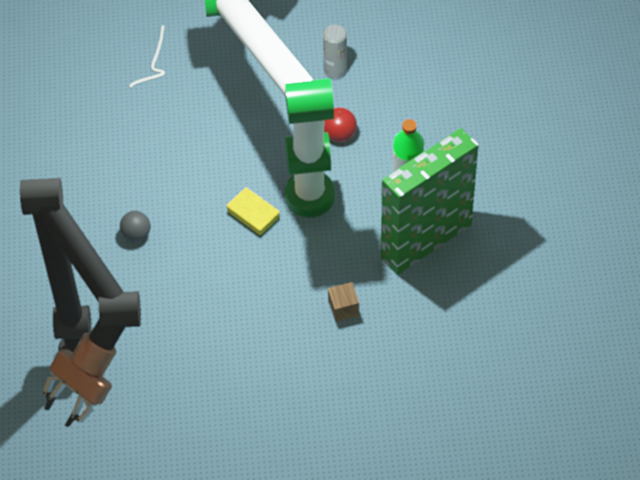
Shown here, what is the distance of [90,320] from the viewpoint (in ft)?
12.49

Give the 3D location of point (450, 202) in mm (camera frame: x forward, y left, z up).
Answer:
(3922, -269, 77)

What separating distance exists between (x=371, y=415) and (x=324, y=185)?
54.9 centimetres

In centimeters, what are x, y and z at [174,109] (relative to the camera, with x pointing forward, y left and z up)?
(425.1, 32.5, 29.2)

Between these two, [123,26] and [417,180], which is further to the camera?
[123,26]

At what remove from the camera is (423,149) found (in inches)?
158.07

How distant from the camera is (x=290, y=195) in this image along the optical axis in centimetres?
407.3

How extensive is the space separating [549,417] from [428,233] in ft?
1.51

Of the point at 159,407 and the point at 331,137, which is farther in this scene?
the point at 331,137

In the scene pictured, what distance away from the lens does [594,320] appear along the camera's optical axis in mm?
3928

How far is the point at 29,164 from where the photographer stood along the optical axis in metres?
4.17

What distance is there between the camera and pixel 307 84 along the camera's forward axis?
3.68 metres

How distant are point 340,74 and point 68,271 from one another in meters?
0.95

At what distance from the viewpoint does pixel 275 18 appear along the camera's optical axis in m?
4.39

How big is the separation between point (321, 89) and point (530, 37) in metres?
0.85

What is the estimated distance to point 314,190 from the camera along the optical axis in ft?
13.25

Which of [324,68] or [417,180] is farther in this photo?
[324,68]

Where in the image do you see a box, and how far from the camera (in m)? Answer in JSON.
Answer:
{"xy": [428, 201], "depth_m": 3.853}
